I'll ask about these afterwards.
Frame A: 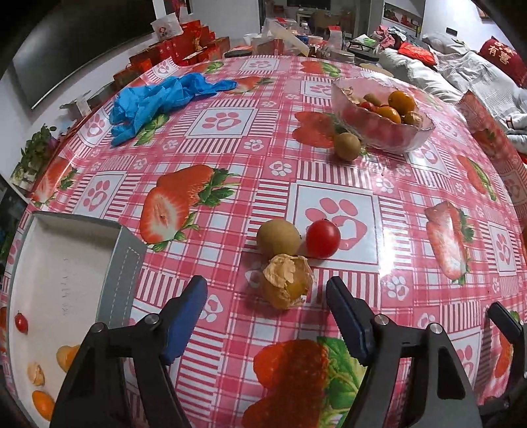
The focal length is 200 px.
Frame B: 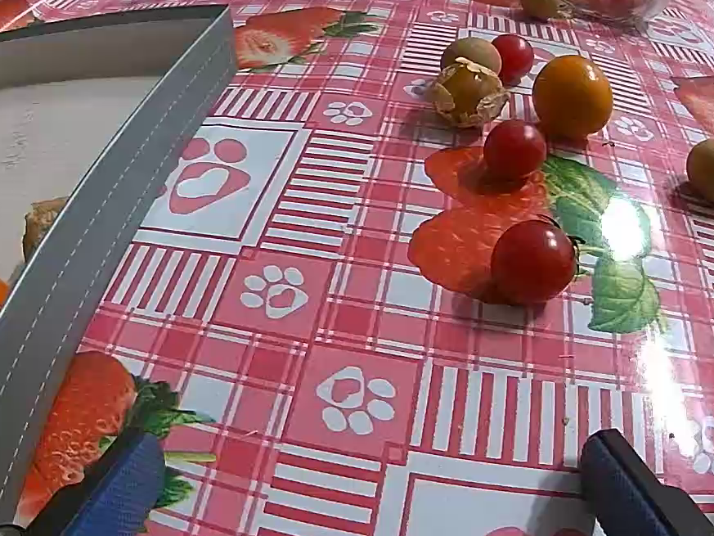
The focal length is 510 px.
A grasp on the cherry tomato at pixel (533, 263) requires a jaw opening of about 1 inch.
